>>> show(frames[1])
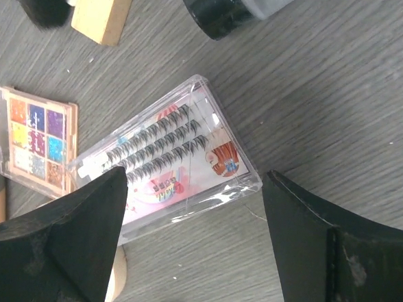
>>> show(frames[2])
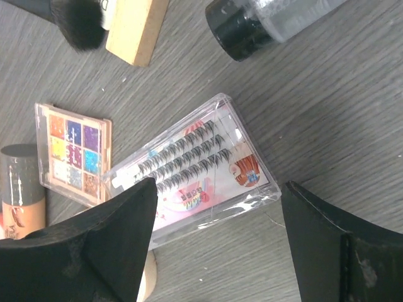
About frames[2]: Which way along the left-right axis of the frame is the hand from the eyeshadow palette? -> Right
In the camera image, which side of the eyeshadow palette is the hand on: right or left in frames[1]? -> Right
